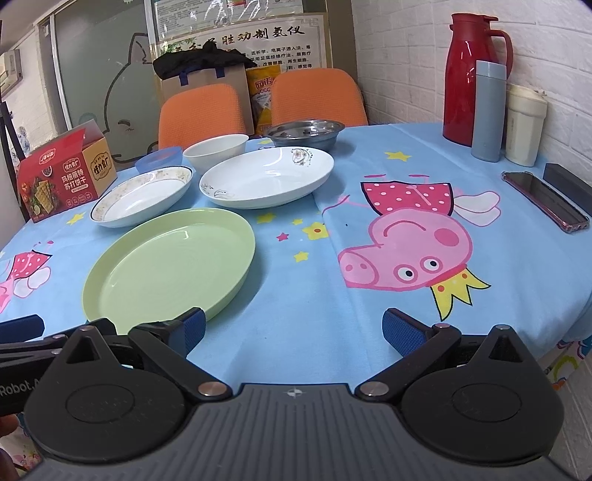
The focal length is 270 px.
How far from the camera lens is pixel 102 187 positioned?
0.468 meters

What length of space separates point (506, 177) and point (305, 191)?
30.8 cm

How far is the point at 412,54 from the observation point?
0.705m

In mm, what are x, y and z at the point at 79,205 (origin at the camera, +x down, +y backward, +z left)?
(-76, -442, 451)

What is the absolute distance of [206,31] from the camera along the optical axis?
105.4cm

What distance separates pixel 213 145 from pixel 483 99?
1.599 ft

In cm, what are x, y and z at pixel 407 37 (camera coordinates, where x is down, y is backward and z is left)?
(-69.4, -69.2, -38.0)

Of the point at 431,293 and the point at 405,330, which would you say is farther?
the point at 431,293

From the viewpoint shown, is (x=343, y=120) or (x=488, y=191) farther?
(x=343, y=120)

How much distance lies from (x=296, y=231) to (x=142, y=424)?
24.0 cm

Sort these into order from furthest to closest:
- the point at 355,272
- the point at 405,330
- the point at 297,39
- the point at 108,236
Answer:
the point at 297,39 > the point at 108,236 > the point at 355,272 > the point at 405,330

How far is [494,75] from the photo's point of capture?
30.1 cm

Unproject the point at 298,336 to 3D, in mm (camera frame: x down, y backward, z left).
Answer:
(62, -174, -1)

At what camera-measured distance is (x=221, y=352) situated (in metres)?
0.168

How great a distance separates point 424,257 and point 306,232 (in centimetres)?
11.5

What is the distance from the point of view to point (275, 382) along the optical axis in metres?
0.147

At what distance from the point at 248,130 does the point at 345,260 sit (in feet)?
3.718

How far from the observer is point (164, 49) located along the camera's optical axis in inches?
42.11

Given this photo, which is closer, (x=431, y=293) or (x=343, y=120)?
(x=431, y=293)

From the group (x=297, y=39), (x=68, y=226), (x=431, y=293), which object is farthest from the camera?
(x=297, y=39)

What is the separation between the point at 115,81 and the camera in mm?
1134

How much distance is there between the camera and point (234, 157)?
402mm

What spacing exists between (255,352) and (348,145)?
42.1cm
